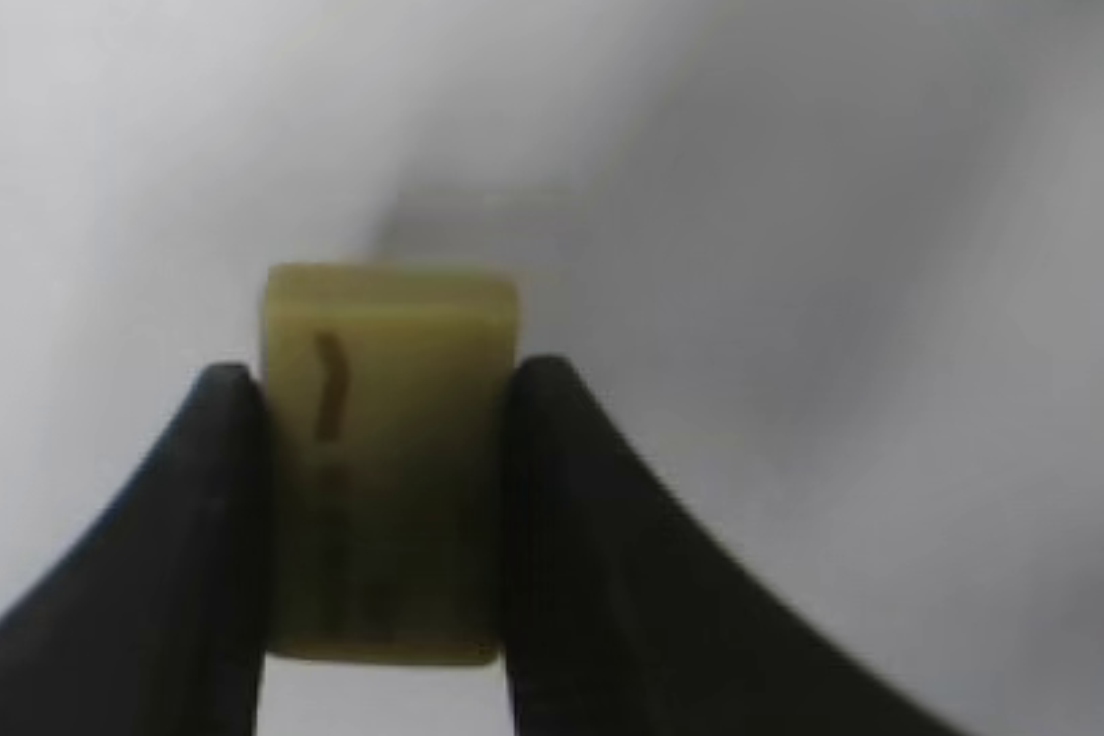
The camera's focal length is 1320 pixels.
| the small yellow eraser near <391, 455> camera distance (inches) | 4.2 |
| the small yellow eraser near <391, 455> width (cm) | 1.8 |
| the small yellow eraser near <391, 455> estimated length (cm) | 3.3 |
